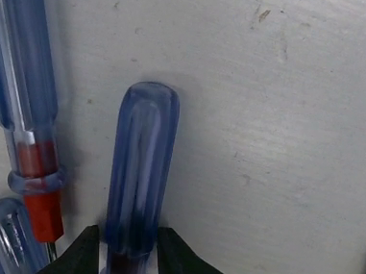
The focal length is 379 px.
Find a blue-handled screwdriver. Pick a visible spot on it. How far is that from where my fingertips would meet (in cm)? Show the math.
Where the fingertips would meet: at (126, 238), depth ≈ 14.9 cm
Blue-handled screwdriver: at (141, 166), depth ≈ 11.9 cm
Ahead = object depth − fingertip depth = 11.9 − 14.9 = -3.0 cm
Right of the fingertips ≈ 0.5 cm
Down from the fingertips ≈ -2.7 cm
Straight-line distance = √(ahead² + right² + down²) = √((-3.0)² + 0.5² + (-2.7)²) = 4.1 cm
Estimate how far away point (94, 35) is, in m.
0.12
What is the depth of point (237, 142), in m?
0.13
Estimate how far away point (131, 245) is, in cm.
13.3
